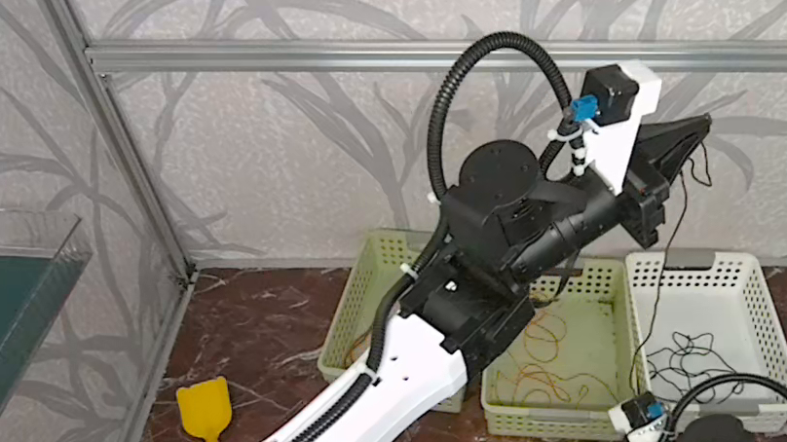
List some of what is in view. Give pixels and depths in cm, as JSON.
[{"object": "yellow plastic scoop", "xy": [206, 407], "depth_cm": 104.3}]
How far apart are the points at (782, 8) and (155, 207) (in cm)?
96.7
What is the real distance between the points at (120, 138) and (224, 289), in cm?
28.5
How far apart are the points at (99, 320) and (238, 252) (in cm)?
27.9
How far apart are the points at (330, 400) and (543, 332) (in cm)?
67.3
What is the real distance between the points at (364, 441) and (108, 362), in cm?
73.7
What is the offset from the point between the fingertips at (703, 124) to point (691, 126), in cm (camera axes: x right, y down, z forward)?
-1.4, 0.6, -1.4
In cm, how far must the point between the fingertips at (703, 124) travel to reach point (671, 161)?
3.9
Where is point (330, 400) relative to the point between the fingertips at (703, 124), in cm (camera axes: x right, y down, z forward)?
-28.6, 21.8, -8.9
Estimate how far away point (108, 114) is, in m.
1.007
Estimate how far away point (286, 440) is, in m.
0.484
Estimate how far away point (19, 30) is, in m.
0.861
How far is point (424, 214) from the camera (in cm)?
120.6
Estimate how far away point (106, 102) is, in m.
0.998
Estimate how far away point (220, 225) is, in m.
1.220
